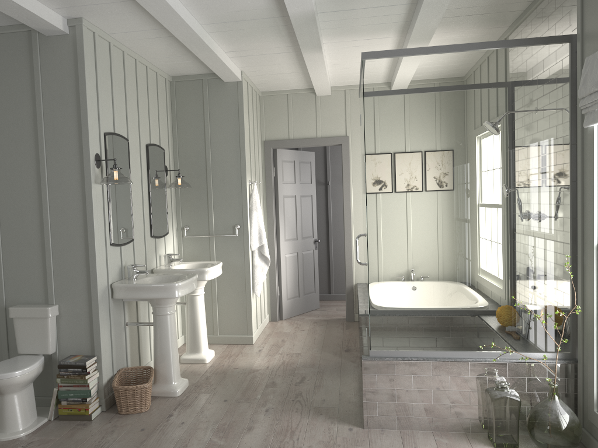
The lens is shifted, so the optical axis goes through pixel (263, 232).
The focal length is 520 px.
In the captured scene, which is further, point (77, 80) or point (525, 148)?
point (77, 80)

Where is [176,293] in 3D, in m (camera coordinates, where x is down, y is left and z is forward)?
(0.45, 0.63, 3.78)

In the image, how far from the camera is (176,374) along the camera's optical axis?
13.2ft

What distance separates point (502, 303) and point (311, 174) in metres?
3.94

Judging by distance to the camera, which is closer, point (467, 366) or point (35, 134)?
point (467, 366)

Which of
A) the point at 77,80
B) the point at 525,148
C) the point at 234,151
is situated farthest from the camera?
the point at 234,151

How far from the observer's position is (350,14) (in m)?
3.70

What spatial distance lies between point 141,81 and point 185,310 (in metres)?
2.34

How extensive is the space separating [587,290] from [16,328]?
368 cm

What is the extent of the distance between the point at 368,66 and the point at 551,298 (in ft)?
5.83

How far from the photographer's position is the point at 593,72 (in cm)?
266

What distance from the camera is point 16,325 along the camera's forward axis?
3677 millimetres

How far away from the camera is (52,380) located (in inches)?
149

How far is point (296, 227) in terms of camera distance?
6.56m

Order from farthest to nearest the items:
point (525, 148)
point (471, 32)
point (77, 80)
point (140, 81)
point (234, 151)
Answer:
point (234, 151), point (140, 81), point (471, 32), point (77, 80), point (525, 148)

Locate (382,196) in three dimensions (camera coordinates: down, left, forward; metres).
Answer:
(-0.22, -0.75, 3.21)

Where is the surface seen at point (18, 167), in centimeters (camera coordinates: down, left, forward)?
(-47, 176, 372)

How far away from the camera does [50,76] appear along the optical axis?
3.63m

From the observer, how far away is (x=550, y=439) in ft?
9.17

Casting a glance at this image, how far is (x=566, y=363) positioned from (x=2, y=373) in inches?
140

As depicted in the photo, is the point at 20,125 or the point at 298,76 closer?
the point at 20,125

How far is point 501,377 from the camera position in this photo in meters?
3.12

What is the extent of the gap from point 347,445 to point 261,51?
3247mm
